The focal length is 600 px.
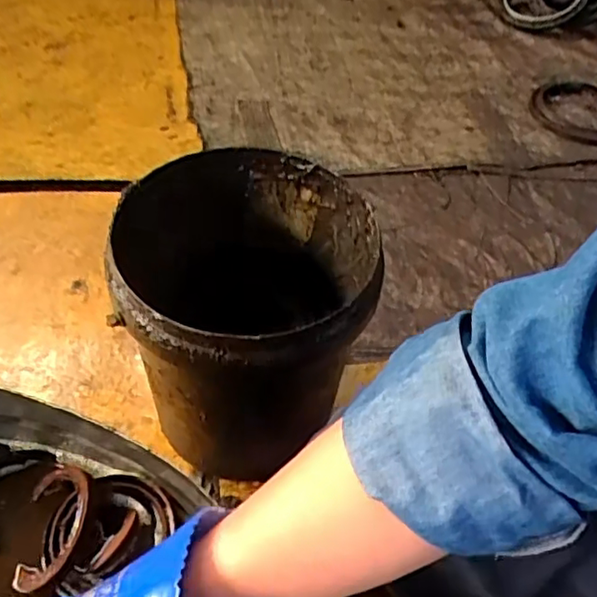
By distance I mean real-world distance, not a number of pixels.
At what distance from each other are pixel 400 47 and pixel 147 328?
91.0 cm

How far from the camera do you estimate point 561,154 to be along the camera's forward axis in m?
1.186

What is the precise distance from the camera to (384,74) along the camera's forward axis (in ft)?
3.860

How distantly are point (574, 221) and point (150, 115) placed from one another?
0.822 m

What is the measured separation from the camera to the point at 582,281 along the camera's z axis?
0.238 metres

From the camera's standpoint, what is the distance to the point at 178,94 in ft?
3.862

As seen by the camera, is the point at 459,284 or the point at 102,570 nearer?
the point at 102,570

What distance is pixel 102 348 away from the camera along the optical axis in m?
0.876

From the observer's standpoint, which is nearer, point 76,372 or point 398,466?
point 398,466

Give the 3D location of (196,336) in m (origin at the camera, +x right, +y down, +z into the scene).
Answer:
(-0.093, 0.034, 0.549)

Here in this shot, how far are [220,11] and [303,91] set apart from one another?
301mm

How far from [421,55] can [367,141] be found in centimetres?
29.2

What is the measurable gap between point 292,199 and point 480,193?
51.4 centimetres

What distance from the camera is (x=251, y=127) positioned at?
3.595ft

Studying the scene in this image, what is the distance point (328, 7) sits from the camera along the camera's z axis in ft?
3.896

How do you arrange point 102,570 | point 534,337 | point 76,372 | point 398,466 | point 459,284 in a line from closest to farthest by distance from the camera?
1. point 534,337
2. point 398,466
3. point 102,570
4. point 76,372
5. point 459,284

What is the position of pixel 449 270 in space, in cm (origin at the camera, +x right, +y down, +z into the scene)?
(24.9, -4.6, 100.1)

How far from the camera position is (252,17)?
1.241 m

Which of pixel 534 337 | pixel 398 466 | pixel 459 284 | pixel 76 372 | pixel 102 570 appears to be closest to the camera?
pixel 534 337

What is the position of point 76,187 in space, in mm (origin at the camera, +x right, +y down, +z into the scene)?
(-389, -195, 1056)

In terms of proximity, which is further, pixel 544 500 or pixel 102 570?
pixel 102 570

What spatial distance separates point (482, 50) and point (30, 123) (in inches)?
37.17

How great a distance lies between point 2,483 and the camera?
0.473 metres
